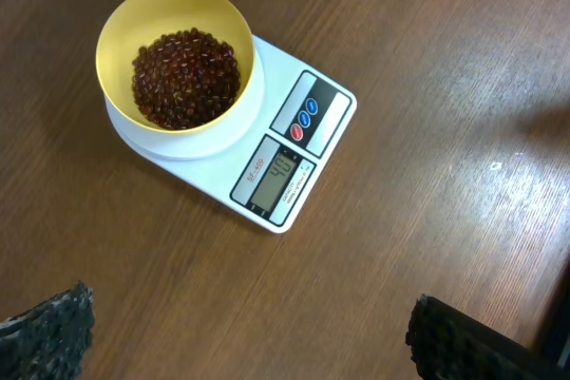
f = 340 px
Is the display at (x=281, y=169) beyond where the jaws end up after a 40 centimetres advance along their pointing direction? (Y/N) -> N.
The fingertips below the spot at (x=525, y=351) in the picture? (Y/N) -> N.
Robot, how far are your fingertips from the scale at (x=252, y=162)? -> 22.4 centimetres.
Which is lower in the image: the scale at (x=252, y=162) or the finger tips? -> The finger tips.
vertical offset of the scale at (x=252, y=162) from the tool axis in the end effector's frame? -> Down 4.1 centimetres.
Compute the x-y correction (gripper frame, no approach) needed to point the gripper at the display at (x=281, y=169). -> Right 2.2 centimetres; down 4.9 centimetres.
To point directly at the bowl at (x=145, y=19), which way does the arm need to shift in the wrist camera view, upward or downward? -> Up.
